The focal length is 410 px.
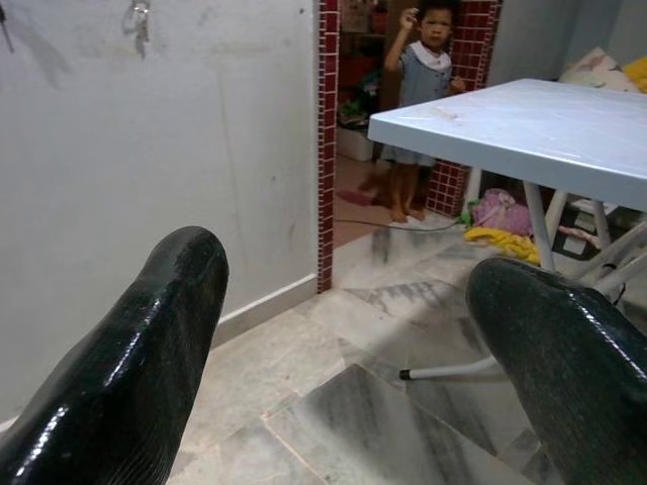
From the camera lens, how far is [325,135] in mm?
1179

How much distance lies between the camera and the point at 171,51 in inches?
33.41

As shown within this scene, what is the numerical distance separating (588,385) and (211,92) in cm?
99.1

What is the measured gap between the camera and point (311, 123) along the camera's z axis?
116.3 cm

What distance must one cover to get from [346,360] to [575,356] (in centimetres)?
114.7

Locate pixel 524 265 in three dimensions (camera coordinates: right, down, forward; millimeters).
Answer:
(43, 5, 88)

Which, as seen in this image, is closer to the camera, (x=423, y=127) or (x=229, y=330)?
(x=423, y=127)

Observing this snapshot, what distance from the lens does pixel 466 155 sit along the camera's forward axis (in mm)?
637

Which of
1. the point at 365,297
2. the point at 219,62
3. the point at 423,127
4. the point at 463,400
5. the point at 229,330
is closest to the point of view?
the point at 423,127

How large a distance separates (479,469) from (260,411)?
521 millimetres

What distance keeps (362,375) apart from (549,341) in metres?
1.105

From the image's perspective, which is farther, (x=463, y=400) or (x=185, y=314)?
(x=463, y=400)

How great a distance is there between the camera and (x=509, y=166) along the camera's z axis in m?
0.597

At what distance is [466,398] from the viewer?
3.446 ft

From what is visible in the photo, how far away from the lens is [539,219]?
30.04 inches

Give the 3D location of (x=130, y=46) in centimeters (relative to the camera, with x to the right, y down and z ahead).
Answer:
(-38.0, -37.7, 79.6)

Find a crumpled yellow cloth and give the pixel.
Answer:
[509,238]

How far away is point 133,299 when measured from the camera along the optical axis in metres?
0.069
